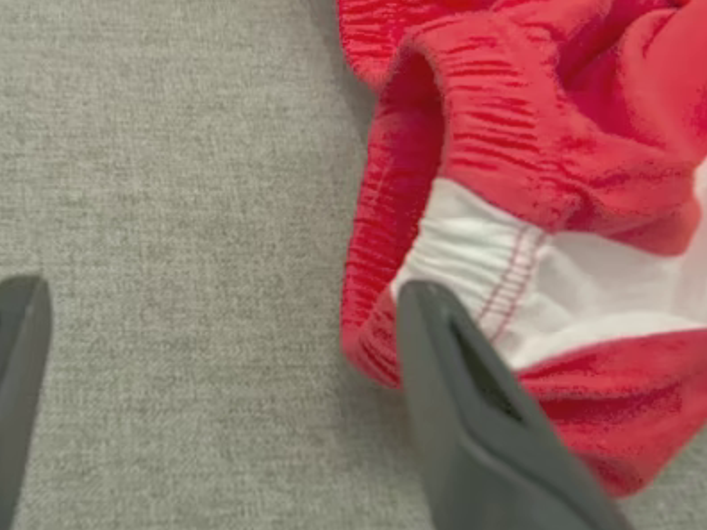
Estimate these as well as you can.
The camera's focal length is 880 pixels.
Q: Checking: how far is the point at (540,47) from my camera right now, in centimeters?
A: 16.3
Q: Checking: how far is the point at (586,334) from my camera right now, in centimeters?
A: 15.1
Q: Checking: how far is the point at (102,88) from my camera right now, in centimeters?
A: 21.4
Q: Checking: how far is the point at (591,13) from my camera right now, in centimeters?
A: 18.5
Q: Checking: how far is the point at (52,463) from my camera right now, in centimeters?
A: 15.5
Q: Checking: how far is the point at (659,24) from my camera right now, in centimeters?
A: 20.7
